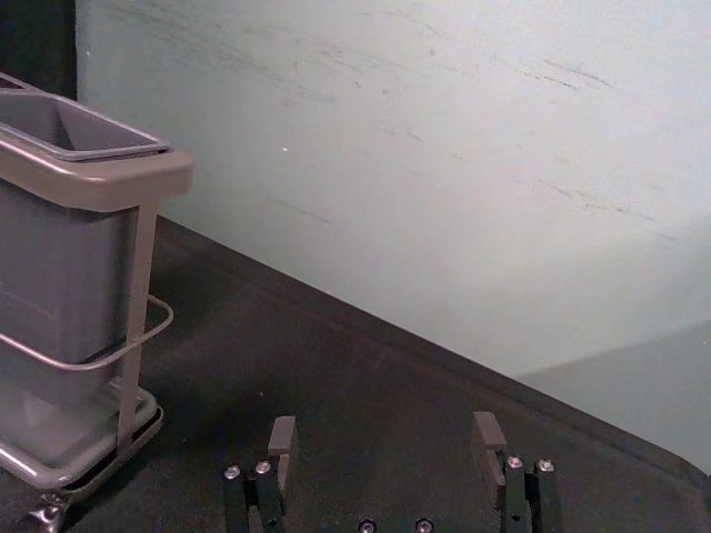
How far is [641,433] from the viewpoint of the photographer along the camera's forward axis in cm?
70.6

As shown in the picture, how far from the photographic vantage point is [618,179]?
58.8 centimetres

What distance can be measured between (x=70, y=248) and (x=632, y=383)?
77.8 centimetres

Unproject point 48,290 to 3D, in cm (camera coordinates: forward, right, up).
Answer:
(16.6, -11.7, -0.9)

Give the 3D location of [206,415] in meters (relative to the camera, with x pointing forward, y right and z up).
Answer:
(0.269, -0.092, -0.092)

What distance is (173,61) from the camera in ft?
2.362

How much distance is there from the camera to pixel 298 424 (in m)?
0.286

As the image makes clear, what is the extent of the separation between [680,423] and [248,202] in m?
0.793

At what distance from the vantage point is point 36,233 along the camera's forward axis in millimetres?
157

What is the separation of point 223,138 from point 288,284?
1.382 ft

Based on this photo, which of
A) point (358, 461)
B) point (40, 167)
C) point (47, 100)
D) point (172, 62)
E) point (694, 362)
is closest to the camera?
point (40, 167)

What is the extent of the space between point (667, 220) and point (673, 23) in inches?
9.52

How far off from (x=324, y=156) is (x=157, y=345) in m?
0.463

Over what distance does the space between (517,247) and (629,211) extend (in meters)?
0.154

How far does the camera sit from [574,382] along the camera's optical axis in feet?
2.321

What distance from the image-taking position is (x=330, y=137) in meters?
0.684

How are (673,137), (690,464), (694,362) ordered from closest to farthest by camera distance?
(690,464) → (673,137) → (694,362)

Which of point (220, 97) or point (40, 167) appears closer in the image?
point (40, 167)

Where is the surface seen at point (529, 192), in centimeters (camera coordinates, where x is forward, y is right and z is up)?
(62.6, 25.1, 10.8)

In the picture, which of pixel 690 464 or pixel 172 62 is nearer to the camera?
pixel 690 464

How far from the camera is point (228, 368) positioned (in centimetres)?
31.0

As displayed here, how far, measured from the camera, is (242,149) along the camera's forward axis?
0.737 metres

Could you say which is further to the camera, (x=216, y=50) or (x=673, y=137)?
(x=216, y=50)
